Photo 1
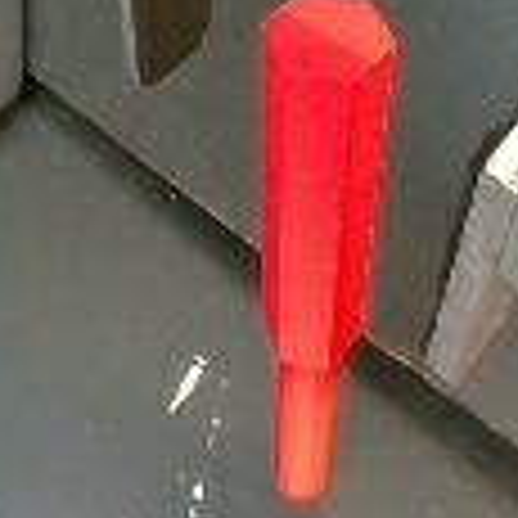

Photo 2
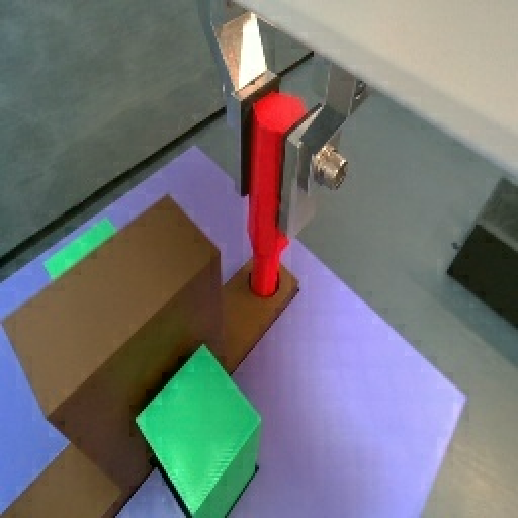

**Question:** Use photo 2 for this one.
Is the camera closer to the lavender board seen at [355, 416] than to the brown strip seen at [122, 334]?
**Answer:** no

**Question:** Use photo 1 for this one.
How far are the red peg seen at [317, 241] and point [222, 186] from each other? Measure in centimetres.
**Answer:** 10.4

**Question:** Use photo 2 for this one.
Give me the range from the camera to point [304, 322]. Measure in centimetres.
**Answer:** 18.7

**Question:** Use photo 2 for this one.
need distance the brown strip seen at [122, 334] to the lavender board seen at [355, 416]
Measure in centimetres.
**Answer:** 12.3

